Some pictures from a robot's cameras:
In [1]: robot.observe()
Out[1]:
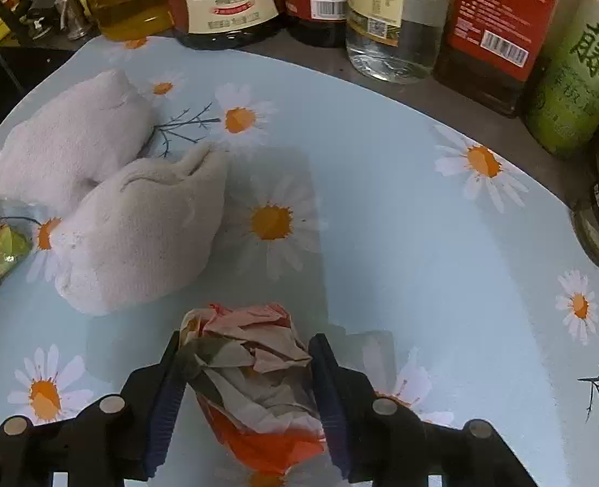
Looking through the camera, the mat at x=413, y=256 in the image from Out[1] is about 6.0 in away.
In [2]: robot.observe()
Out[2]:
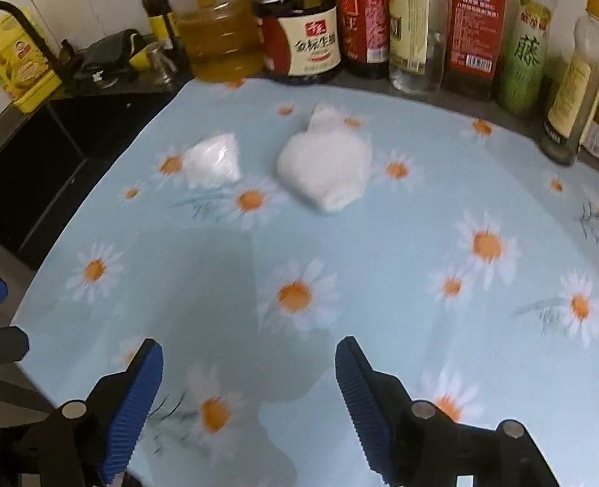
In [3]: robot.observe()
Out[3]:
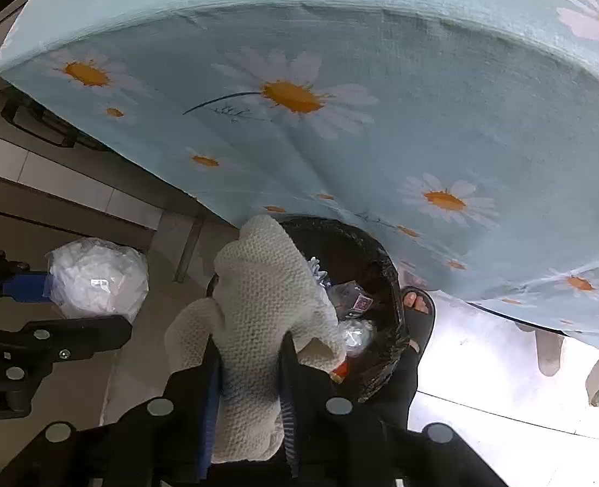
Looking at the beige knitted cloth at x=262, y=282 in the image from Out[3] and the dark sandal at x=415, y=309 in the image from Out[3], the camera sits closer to the beige knitted cloth.
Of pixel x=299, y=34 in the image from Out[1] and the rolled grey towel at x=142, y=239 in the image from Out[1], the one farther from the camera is pixel x=299, y=34 in the image from Out[1].
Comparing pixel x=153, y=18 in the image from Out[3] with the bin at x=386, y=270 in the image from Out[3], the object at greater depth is the bin at x=386, y=270 in the image from Out[3].
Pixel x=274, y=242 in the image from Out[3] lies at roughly 5.1 in from the camera.
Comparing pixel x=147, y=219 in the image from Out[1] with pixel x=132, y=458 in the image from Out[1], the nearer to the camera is pixel x=132, y=458 in the image from Out[1].
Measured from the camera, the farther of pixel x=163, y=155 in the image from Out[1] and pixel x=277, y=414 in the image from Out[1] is pixel x=163, y=155 in the image from Out[1].
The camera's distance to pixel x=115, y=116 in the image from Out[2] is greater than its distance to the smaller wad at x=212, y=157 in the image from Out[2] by 9.0 in.
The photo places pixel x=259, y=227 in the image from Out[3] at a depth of 5.2 in.
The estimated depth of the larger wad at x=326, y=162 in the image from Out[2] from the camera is 9.4 in.
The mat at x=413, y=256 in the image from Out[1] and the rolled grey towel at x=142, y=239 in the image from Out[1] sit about 4.6 in from each other.
